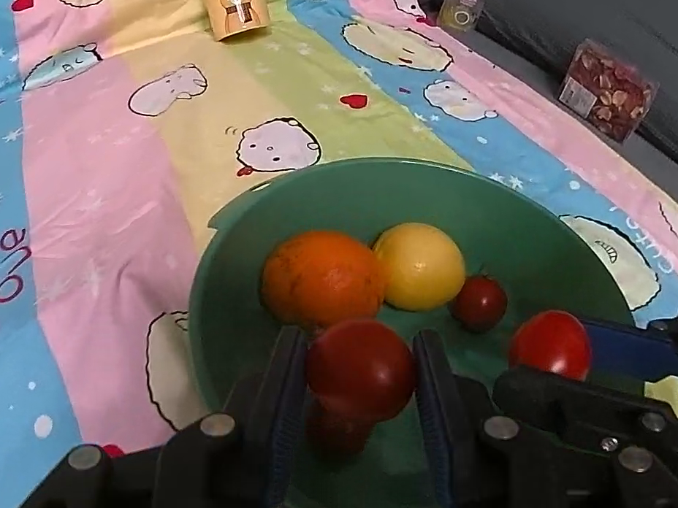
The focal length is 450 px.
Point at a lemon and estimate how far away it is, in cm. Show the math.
Location: (421, 264)
Edge pixels: (410, 223), (432, 309)
Size in pixels = √((432 − 410)² + (309 − 223)²) = 89 px
Actual size ≈ 5.2 cm
Distance from the camera = focal length × actual size ÷ size in pixels = 450 × 5.2 ÷ 89 = 26.3 cm
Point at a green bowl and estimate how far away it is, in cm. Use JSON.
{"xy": [233, 278], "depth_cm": 20.2}
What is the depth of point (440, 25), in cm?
68.1
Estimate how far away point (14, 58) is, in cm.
36.3
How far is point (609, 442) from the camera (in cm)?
9.1
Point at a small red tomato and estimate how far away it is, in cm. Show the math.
Location: (480, 302)
Edge pixels: (465, 328), (495, 279)
Size in pixels = √((495 − 465)² + (328 − 279)²) = 57 px
Actual size ≈ 3.5 cm
Distance from the camera = focal length × actual size ÷ size in pixels = 450 × 3.5 ÷ 57 = 27.6 cm
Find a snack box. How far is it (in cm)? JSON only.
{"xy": [608, 94], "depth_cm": 51.9}
